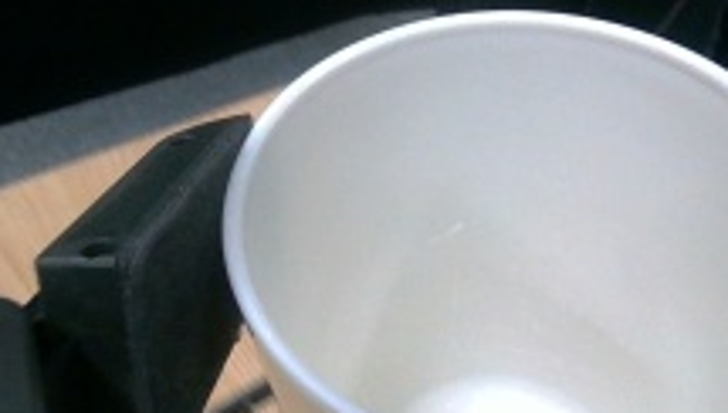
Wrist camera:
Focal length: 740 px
### Looking at this photo, what's the depth of the white paper cup seen at 540,286?
1: 0.137 meters 2: 0.088 meters
1

### Looking at this photo, what's the depth of the point at 546,55?
1: 0.104 meters 2: 0.063 meters
1

### Looking at this photo, what's the depth of the point at 347,96?
1: 0.168 meters 2: 0.287 meters 3: 0.098 meters 4: 0.058 meters
3

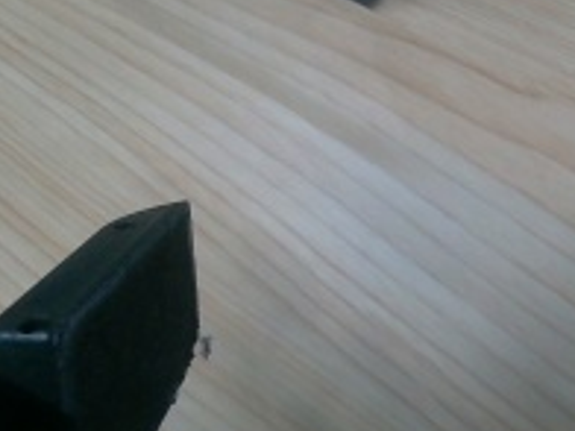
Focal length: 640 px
### Looking at this photo, what's the depth of the point at 98,183?
1: 0.330 meters 2: 0.164 meters
2

### Looking at this photo, what's the depth of the point at 36,24?
1: 0.199 meters 2: 0.367 meters 3: 0.108 meters 4: 0.059 meters
1

### Looking at this photo, what's the depth of the point at 529,353?
1: 0.123 meters 2: 0.081 meters
1

